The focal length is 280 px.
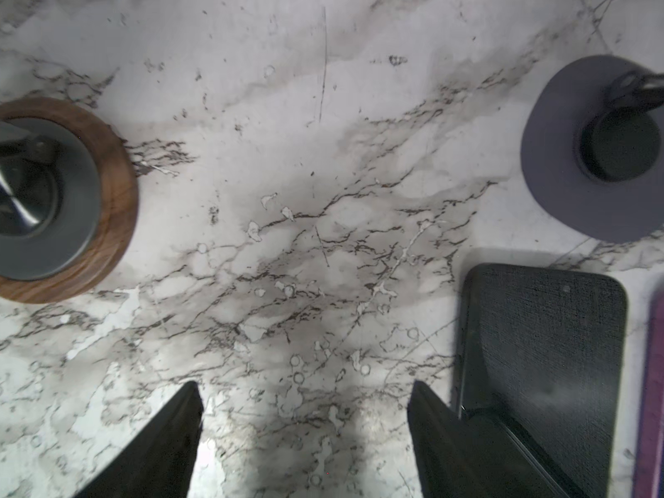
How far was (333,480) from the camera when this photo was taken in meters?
0.14

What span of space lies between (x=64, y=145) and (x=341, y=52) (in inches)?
5.55

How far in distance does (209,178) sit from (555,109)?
0.585 ft

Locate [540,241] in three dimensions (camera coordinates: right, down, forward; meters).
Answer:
(0.104, -0.004, 0.149)

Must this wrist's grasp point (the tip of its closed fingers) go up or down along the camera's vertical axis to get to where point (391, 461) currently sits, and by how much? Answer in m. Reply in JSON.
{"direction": "down", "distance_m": 0.048}

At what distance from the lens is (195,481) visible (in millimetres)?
134

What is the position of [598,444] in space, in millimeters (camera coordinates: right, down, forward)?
(123, 84, 143)

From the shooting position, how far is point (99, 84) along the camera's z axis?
5.21 inches

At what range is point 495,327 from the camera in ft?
0.46

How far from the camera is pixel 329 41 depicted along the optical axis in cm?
14.1

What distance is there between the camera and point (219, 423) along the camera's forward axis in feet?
0.44

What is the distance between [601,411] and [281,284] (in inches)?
6.30

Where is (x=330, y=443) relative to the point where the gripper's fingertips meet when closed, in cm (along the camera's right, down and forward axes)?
(0.6, 4.0, 4.3)

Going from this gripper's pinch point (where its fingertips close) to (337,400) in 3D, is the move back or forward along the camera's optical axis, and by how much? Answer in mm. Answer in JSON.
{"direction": "forward", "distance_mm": 43}

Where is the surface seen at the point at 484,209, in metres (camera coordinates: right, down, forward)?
(0.075, -0.019, 0.147)

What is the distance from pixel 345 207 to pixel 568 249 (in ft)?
0.37

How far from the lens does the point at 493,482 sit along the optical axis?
2.43 inches

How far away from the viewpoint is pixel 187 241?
0.14 metres

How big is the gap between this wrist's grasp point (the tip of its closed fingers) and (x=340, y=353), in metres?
0.04

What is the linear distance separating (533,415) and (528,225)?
84 mm

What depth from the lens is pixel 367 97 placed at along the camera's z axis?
0.468 feet

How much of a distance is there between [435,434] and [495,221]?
0.10 meters
